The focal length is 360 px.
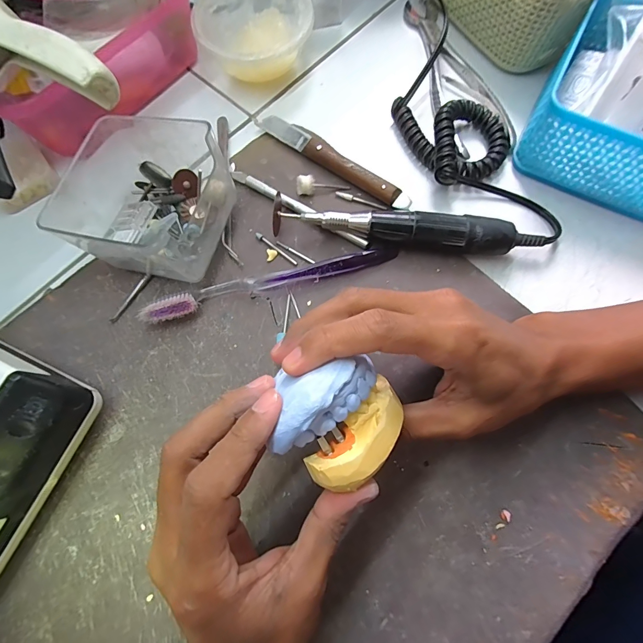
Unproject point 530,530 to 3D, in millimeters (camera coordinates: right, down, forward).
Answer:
(130, 130, 225)

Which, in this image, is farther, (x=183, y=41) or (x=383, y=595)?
(x=183, y=41)

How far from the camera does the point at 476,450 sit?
0.240m

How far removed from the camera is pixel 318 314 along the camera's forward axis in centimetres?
18.3

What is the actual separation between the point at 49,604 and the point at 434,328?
0.279 m

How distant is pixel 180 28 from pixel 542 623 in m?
0.512

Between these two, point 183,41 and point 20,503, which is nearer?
point 20,503

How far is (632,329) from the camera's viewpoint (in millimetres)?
211

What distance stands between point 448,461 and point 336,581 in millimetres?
101

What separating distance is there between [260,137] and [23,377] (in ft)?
0.814

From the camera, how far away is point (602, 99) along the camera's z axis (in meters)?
0.253

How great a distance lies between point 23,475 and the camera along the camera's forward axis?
0.655ft

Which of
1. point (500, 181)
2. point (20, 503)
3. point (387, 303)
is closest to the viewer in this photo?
point (387, 303)

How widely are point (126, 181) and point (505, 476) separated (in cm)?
34.7

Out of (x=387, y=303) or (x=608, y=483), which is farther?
(x=608, y=483)

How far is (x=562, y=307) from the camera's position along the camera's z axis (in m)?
0.267

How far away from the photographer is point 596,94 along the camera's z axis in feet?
0.845

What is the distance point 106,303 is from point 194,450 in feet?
0.580

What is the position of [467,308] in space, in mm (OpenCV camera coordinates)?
(74, -6, 184)

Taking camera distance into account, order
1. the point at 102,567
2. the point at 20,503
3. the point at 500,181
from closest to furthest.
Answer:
1. the point at 20,503
2. the point at 102,567
3. the point at 500,181

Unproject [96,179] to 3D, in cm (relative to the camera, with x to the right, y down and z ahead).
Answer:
(-16.6, -10.5, 26.7)

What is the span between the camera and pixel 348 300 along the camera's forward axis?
18.1 cm

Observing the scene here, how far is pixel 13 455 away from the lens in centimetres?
19.4
